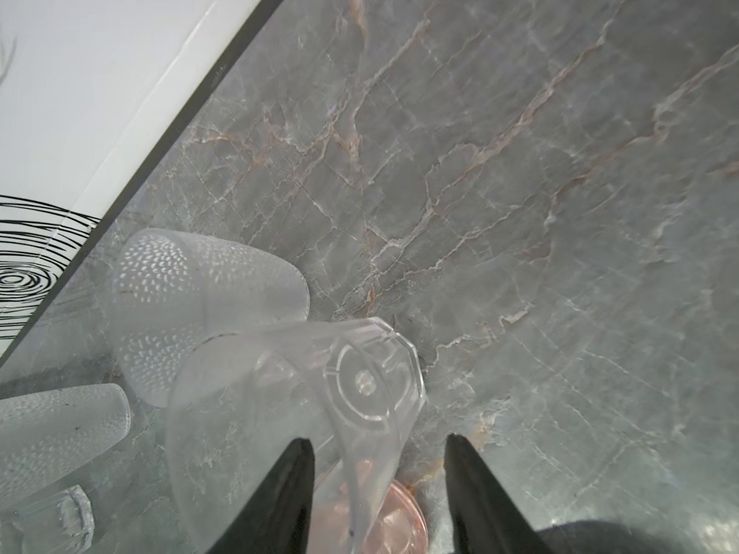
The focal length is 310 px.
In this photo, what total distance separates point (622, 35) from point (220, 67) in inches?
10.22

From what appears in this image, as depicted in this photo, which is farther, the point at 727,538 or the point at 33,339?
the point at 33,339

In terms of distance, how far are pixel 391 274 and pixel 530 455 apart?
0.105 meters

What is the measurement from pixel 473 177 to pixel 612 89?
0.061m

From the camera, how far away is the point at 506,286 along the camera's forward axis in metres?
0.145

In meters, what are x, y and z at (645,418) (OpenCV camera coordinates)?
(0.111, 0.053, 0.123)

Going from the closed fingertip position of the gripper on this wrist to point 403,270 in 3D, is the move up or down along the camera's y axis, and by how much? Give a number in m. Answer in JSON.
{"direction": "up", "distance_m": 0.053}

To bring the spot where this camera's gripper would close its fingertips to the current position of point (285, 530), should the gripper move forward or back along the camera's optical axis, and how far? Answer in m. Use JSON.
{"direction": "back", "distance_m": 0.025}

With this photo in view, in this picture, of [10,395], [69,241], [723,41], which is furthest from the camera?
[10,395]

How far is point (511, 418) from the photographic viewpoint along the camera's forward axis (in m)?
0.146

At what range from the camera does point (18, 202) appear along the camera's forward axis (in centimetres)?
30.4

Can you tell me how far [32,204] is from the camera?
0.312 meters

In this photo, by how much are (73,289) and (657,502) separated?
1.633 feet

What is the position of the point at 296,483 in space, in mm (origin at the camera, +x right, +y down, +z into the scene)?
(-18, 47, 77)

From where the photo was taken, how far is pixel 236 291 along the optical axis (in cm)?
14.5

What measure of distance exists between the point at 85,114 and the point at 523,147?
1.076 ft

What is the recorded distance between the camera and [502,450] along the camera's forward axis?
5.84 inches

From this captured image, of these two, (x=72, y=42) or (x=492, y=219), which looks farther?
(x=72, y=42)

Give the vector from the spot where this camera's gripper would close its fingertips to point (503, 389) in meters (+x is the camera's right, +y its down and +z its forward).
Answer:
(0.063, 0.001, 0.052)

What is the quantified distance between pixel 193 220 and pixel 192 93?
11.1cm

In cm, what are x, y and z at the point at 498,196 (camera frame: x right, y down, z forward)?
(6.1, -3.5, 14.5)

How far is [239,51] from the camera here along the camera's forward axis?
0.231 meters

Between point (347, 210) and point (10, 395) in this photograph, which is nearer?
point (347, 210)

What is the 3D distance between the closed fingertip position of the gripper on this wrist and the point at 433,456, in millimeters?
87

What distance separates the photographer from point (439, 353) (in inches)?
6.35

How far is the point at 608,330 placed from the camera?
127 mm

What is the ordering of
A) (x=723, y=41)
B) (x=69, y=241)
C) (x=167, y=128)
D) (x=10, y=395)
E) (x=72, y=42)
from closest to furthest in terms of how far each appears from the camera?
(x=723, y=41) < (x=72, y=42) < (x=167, y=128) < (x=69, y=241) < (x=10, y=395)
